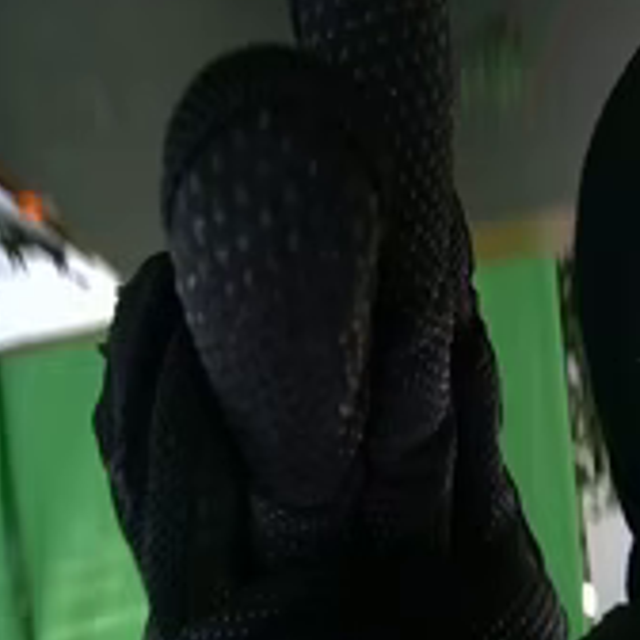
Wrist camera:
Question: I want to know how far the spot at pixel (85, 257) is from the camera. In meters, please. Tell me briefly.
Answer: Roughly 0.27 m.

Question: I want to know how far the spot at pixel (59, 257) is from the camera. In meters, please. Tell me briefly.
Answer: Roughly 0.27 m.

Question: I want to know how far the spot at pixel (85, 592) is from the camera. In meters, please. Tell me briefly.
Answer: Roughly 1.22 m.

Question: I want to know how far the spot at pixel (539, 325) is from the camera. In meters, please. Tell me briefly.
Answer: Roughly 1.35 m.

